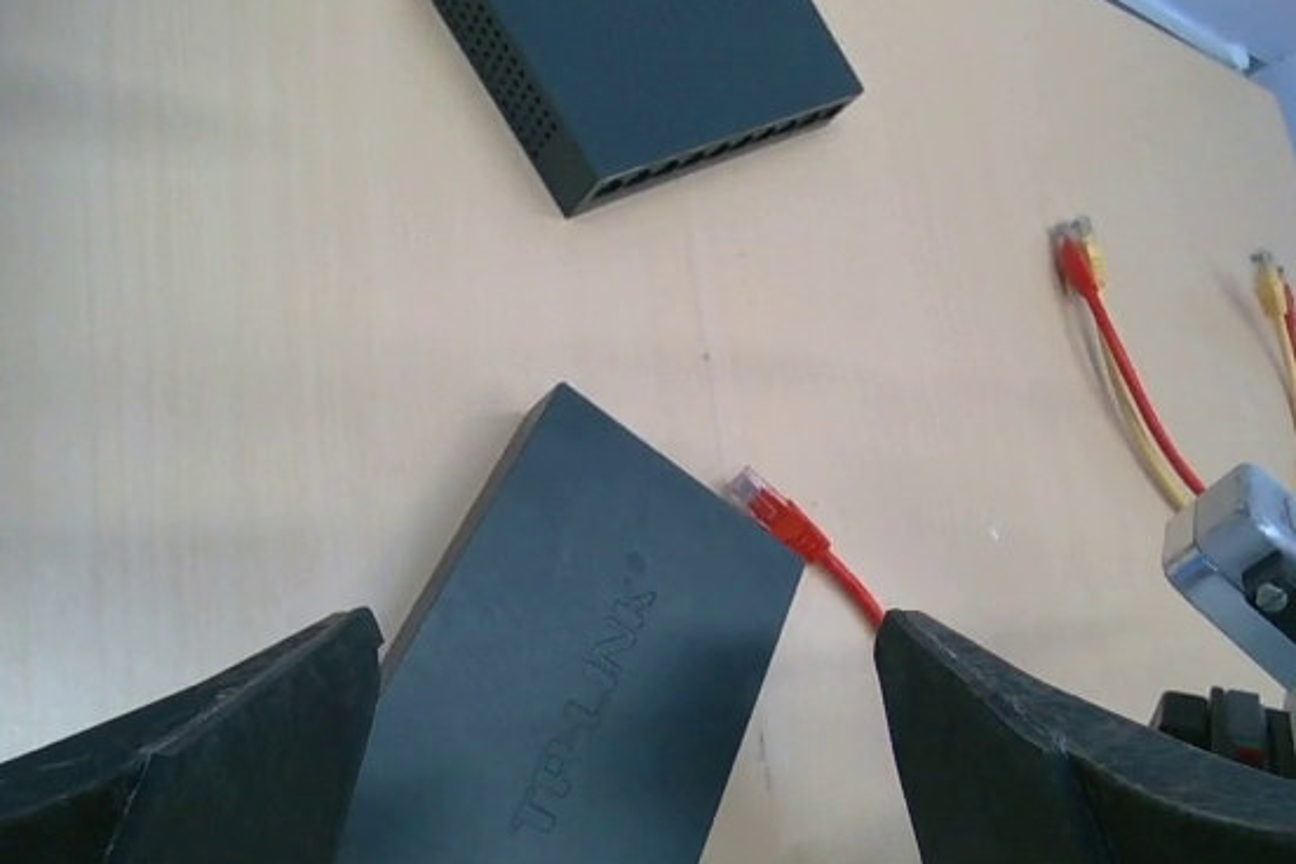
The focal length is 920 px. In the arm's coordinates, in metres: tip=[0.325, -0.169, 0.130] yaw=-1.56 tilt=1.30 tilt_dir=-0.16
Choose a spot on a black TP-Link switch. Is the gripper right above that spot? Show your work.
Black TP-Link switch: at (635, 69)
Going straight down, the gripper lands at: (441, 719)
Offset right in the image ≈ 0.046 m
Offset up in the image ≈ 0.227 m
Image right, in the arm's axes = (cos(yaw), sin(yaw)) = (cos(-1.56), sin(-1.56)) = (0.011, -1.000)
Image up, in the arm's axes = (-sin(yaw), cos(yaw)) = (1.000, 0.011)
Move = offset right × image right + offset up × image up = 0.046 × (0.011, -1.000) + 0.227 × (1.000, 0.011) = (0.228, -0.044) m
Target = tip + move = (0.325, -0.169) + (0.228, -0.044) = (0.553, -0.213) m
Distance to move = √(0.228² + (-0.044)²) = 0.232 m
Lined up (within 0.02 m)? 0.232 ≥ 0.02, so no
